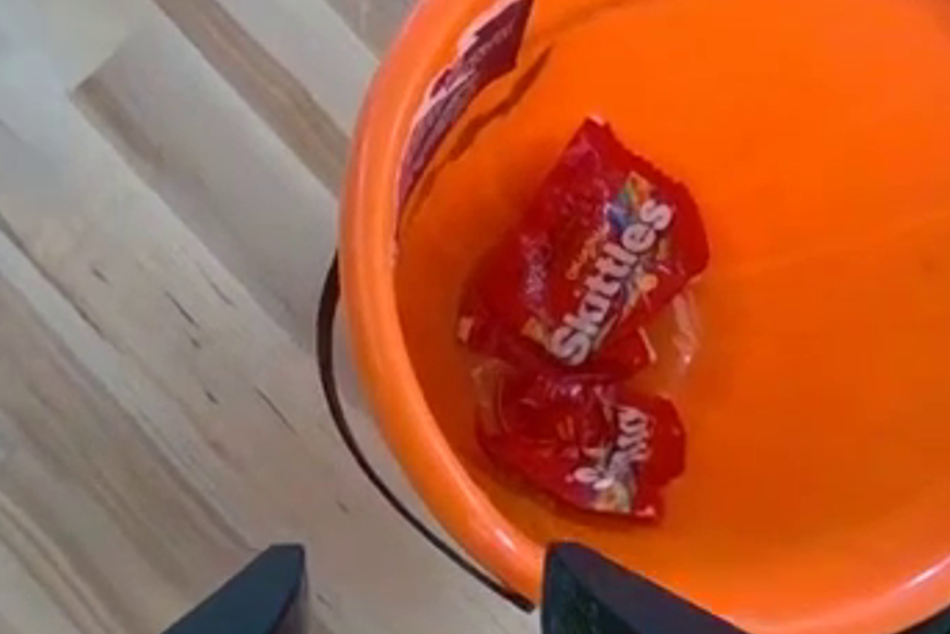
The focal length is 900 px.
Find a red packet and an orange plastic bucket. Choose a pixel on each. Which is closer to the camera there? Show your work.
Red packet: at (602, 250), depth ≈ 28.8 cm
Orange plastic bucket: at (843, 70), depth ≈ 21.8 cm
Comparison: 21.8 < 28.8
Closer: orange plastic bucket
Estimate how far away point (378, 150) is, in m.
0.175
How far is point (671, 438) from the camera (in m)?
0.287
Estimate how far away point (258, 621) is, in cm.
8.1
